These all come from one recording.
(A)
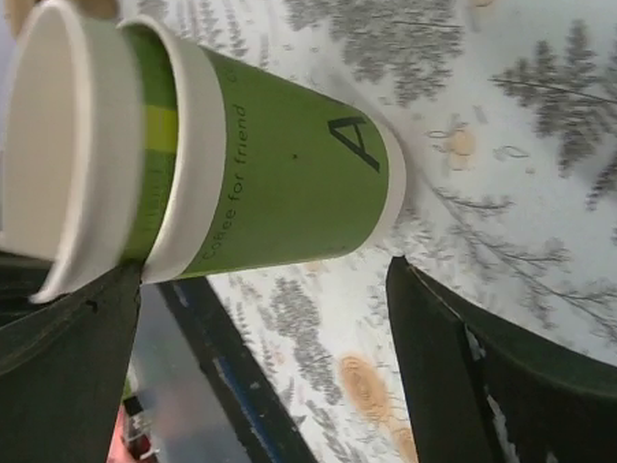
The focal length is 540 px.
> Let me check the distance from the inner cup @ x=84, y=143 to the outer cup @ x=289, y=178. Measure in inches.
3
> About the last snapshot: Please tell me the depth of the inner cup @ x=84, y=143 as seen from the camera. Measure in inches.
5
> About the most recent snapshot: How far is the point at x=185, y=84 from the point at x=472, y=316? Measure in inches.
3
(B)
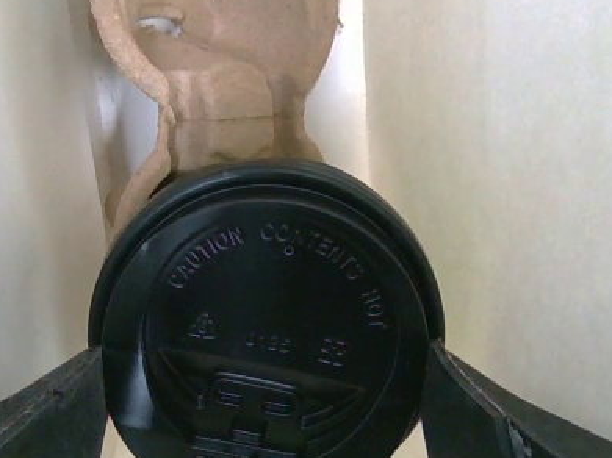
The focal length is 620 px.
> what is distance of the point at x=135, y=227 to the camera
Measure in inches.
5
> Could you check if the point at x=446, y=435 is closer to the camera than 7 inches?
yes
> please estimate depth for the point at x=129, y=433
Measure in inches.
6
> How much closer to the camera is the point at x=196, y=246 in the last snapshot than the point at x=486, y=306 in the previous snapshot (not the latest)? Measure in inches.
3
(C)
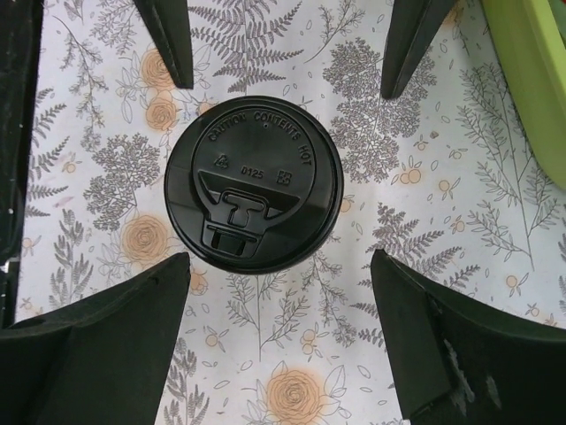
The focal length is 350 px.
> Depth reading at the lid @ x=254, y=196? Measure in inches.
6
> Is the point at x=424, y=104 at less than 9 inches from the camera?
no
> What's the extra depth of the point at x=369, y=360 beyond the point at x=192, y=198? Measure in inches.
4
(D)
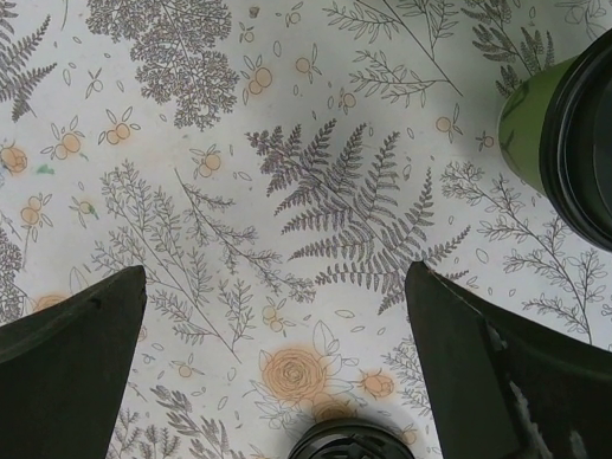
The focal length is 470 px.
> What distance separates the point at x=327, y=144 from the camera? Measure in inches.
11
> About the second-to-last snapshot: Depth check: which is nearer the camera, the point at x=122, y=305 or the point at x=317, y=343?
point at x=122, y=305
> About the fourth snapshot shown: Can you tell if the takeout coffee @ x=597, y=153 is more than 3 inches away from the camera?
yes
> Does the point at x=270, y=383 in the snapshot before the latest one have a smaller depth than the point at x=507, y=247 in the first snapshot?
no
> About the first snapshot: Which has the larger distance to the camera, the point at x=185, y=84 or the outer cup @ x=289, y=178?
outer cup @ x=289, y=178
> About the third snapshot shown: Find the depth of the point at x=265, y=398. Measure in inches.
11
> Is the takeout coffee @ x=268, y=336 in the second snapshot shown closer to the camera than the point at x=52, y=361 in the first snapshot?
no
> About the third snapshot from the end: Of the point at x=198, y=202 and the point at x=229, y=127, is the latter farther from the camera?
yes
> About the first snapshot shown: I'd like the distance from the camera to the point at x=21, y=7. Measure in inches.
17
